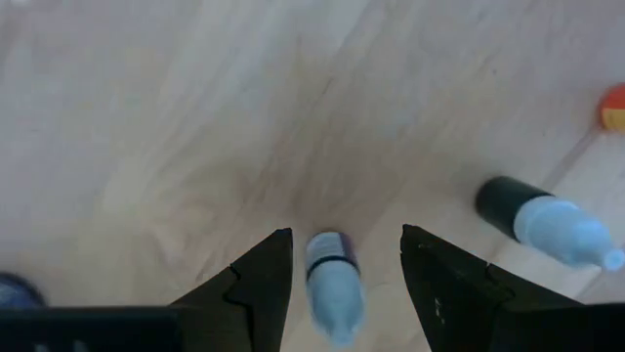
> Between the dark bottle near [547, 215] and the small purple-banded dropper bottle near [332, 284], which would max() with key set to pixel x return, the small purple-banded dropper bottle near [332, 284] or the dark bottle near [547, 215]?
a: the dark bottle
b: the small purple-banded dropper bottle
a
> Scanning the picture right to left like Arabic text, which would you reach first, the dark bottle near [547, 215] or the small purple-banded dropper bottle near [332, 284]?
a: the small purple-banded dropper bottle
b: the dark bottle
b
